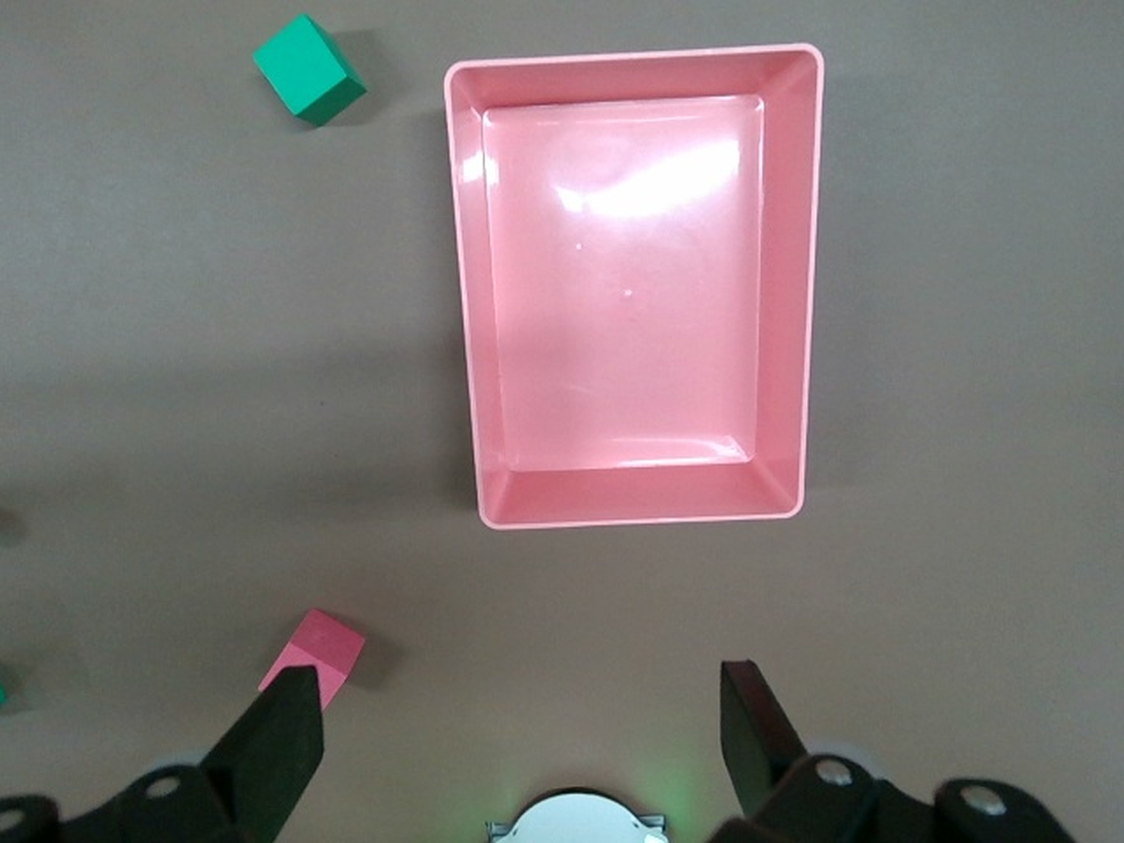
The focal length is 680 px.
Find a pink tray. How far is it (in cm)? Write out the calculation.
Pixel: (798, 264)
Opposite edges: (632, 56), (655, 522)
Apparent size = √((655 − 632)² + (522 − 56)²) = 467 px
Physical size ≈ 32.2 cm
Depth = focal length × physical size ÷ apparent size = 680 × 32.2 ÷ 467 = 46.9 cm
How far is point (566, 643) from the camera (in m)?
0.65
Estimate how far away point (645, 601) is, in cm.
63.6
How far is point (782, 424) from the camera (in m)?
0.52
